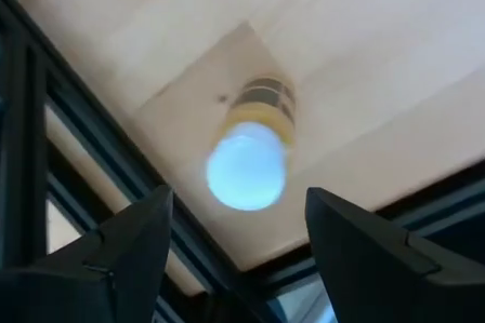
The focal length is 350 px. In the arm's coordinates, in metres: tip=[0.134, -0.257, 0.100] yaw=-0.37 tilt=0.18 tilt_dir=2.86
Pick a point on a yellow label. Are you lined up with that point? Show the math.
Yellow label: at (263, 117)
Where the gripper would land: (241, 181)
Gap right in the image ≈ 0.007 m
Gap up in the image ≈ 0.016 m
Image right, in the arm's axes = (cos(yaw), sin(yaw)) = (cos(-0.37), sin(-0.37)) = (0.932, -0.362)
Image up, in the arm's axes = (-sin(yaw), cos(yaw)) = (0.362, 0.932)
Move = gap right × image right + gap up × image up = 0.007 × (0.932, -0.362) + 0.016 × (0.362, 0.932) = (0.012, 0.012) m
Target = tip + move = (0.134, -0.257) + (0.012, 0.012) = (0.146, -0.245) m
Distance to move = √(0.012² + 0.012²) = 0.017 m
Lined up (within 0.02 m)? 0.017 < 0.02, so yes
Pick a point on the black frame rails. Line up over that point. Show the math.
Black frame rails: at (28, 128)
Where the gripper would land: (241, 181)
Gap right in the image ≈ -0.113 m
Gap up in the image ≈ -0.001 m
Image right, in the arm's axes = (cos(yaw), sin(yaw)) = (cos(-0.37), sin(-0.37)) = (0.932, -0.362)
Image up, in the arm's axes = (-sin(yaw), cos(yaw)) = (0.362, 0.932)
Move = gap right × image right + gap up × image up = -0.113 × (0.932, -0.362) + (-0.001) × (0.362, 0.932) = (-0.106, 0.040) m
Target = tip + move = (0.134, -0.257) + (-0.106, 0.040) = (0.028, -0.217) m
Distance to move = √((-0.106)² + 0.040²) = 0.113 m
Lined up before moving (within 0.02 m)? 0.113 ≥ 0.02, so no
